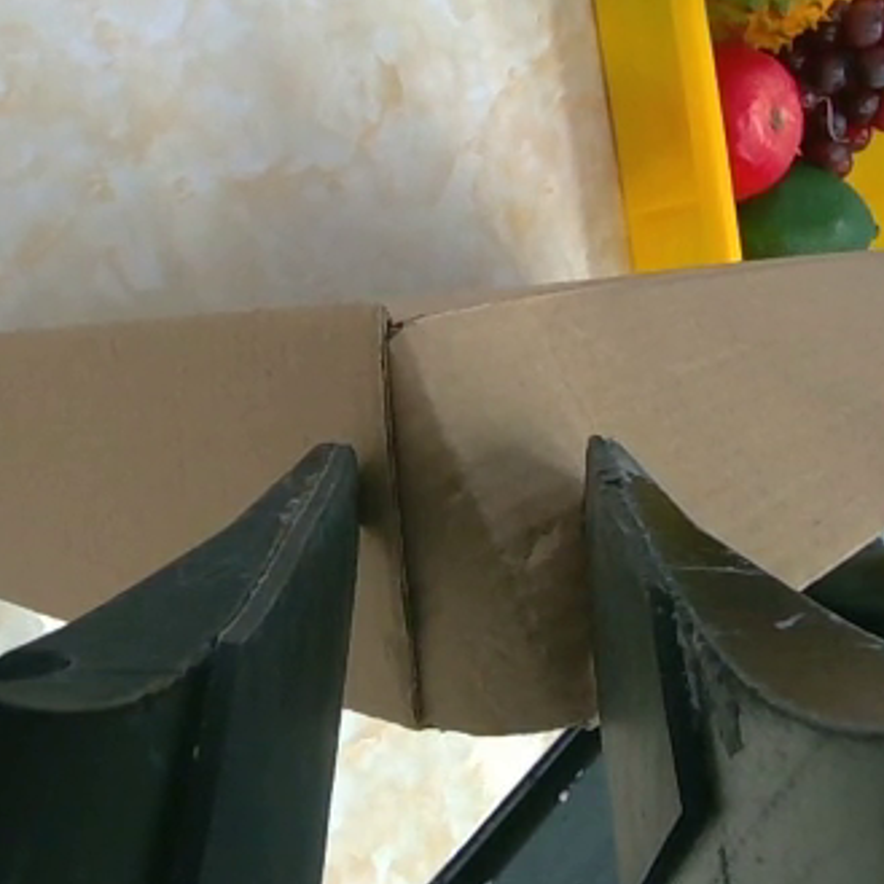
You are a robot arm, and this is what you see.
Say left or right: where is the gripper relative to the fruit tray @ column 651, row 17 in the picture? Left
To be horizontally centred in the wrist-camera photo, does the carton @ column 802, row 399 need to move right or left? Left
Depth relative to the camera, the carton @ column 802, row 399 vs the fruit tray @ column 651, row 17: closer or farther? Closer
With the carton @ column 802, row 399 as the fixed target, is the fruit tray @ column 651, row 17 moved down or up in the image? Down
